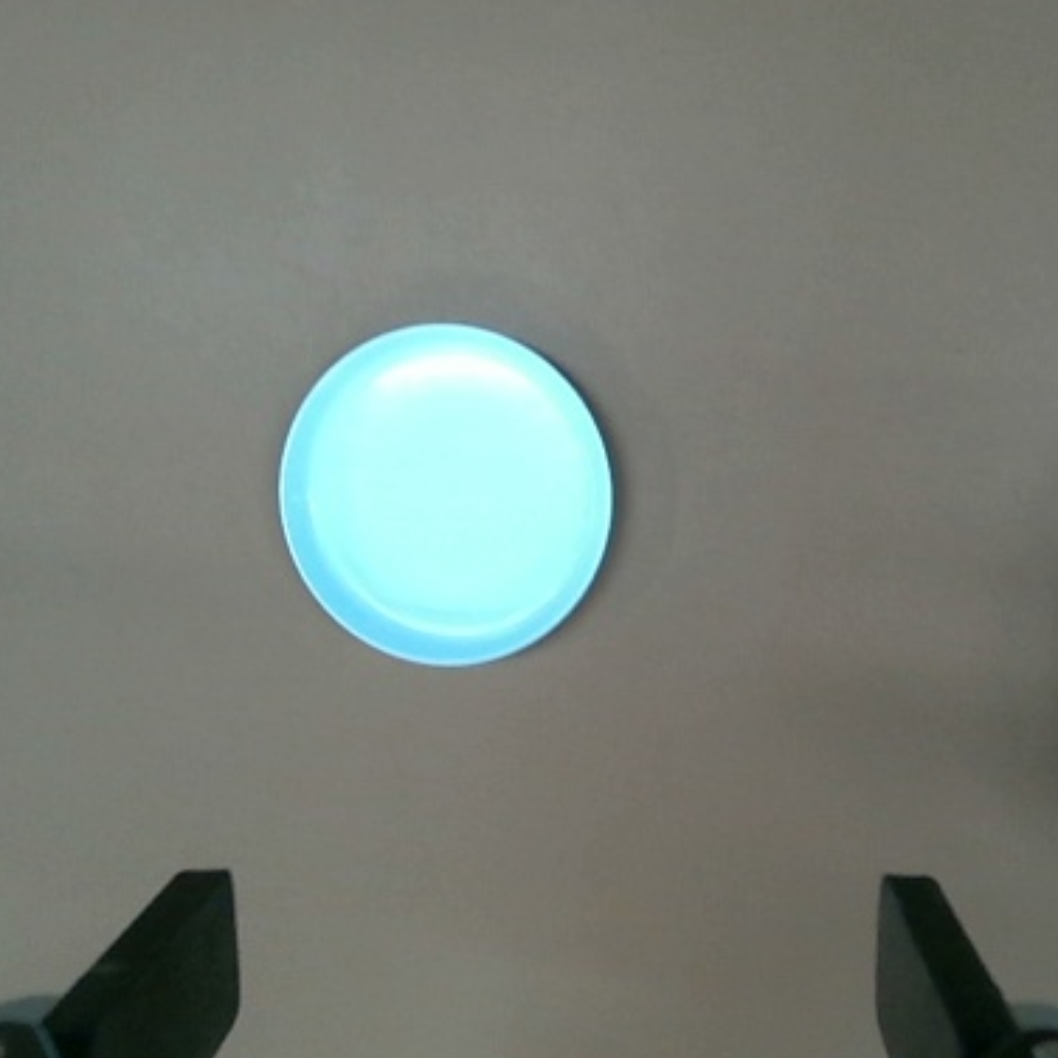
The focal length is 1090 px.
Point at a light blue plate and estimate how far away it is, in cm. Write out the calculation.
Pixel: (443, 476)
Edges: (326, 374), (567, 614)
Apparent span = sqrt((567 - 326)^2 + (614 - 374)^2) = 340 px
Physical span ≈ 18.6 cm
Depth = focal length * physical span / apparent span = 1090 * 18.6 / 340 = 59.6 cm
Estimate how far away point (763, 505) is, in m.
0.59
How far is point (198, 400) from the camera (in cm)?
62.2
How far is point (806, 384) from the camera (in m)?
0.58
